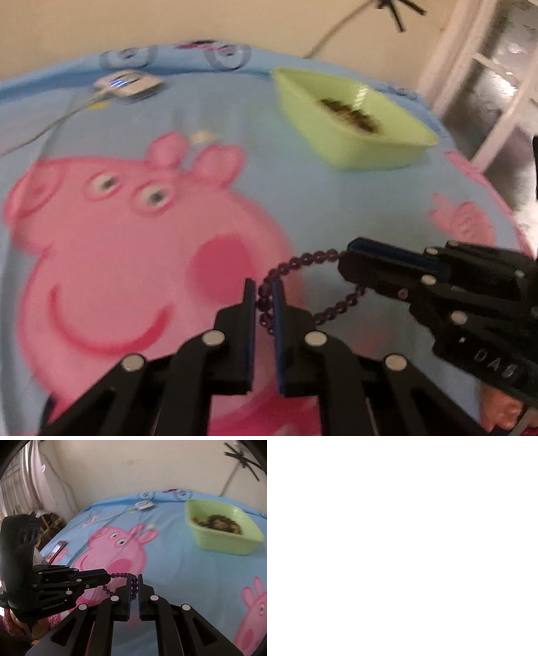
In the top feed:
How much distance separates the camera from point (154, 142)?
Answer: Estimated at 21.2 cm.
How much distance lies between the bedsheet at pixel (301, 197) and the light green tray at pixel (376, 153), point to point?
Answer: Close to 9.2 cm.
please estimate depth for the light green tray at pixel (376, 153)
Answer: 22.8 cm.
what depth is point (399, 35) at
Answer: Close to 43.4 cm.
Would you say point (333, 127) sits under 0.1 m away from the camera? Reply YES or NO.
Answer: NO.
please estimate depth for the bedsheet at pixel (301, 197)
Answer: 20.6 cm or so.
